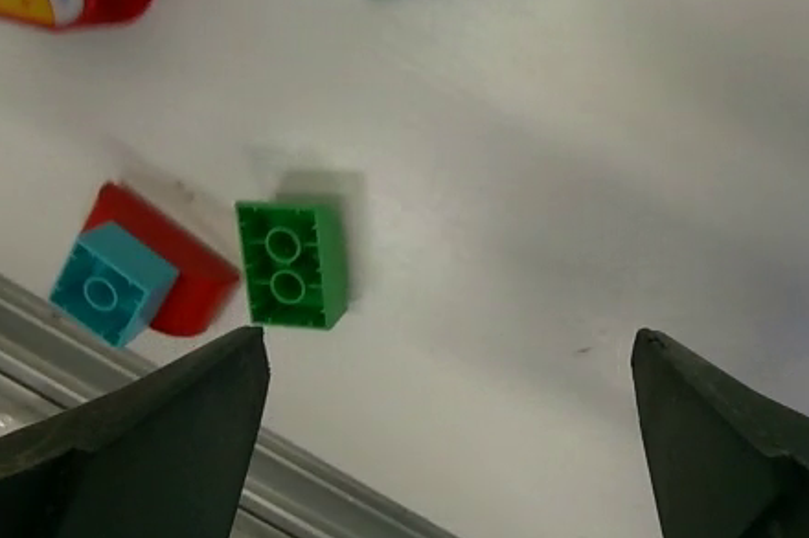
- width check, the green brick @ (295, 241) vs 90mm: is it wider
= No
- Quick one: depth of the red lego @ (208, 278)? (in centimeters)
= 27.2
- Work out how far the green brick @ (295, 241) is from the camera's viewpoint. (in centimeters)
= 26.1
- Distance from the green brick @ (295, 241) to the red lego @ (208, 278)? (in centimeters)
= 3.9
